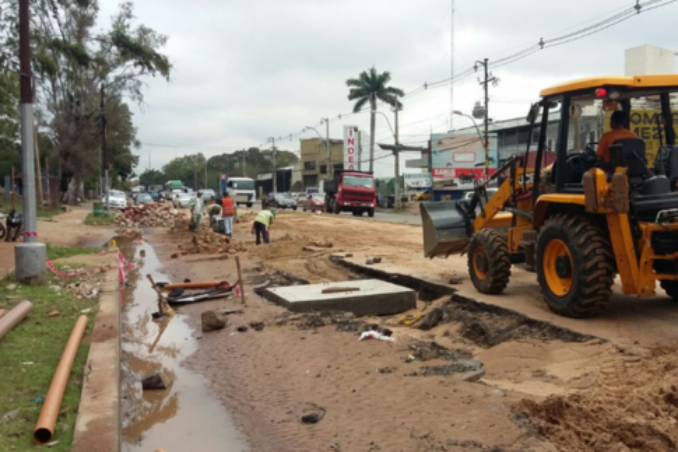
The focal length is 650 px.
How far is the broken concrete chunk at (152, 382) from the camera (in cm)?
639.8
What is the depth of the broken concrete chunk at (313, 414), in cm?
516.0
